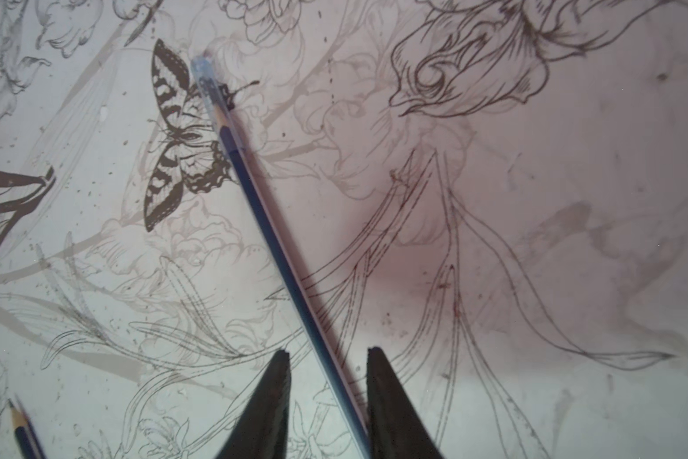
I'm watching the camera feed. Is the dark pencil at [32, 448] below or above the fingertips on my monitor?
below
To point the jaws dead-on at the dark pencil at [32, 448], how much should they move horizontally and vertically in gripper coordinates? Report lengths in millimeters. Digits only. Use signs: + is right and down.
-186, 128
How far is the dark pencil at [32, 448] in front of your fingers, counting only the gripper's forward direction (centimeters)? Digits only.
3.8
